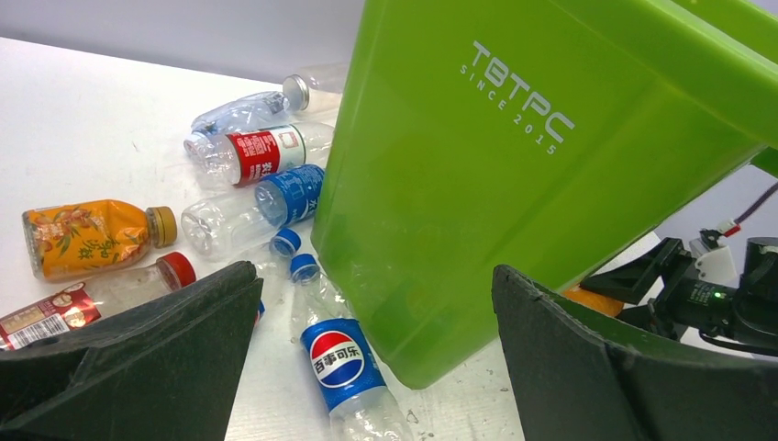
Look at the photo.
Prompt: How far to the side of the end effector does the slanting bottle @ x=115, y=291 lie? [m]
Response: My estimate is 0.227 metres to the left.

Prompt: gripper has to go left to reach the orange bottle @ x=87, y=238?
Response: Yep

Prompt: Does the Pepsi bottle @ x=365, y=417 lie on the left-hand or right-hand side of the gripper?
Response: From what I can see, left.

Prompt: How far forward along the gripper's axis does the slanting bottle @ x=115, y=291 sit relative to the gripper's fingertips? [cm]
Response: About 8.4 centimetres.

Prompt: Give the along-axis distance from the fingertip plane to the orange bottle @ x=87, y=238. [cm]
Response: 12.8 centimetres ahead.

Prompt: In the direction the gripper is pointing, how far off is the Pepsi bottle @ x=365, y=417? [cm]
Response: The Pepsi bottle @ x=365, y=417 is 0.7 centimetres ahead.

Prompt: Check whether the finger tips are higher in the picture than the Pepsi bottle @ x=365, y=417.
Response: Yep.

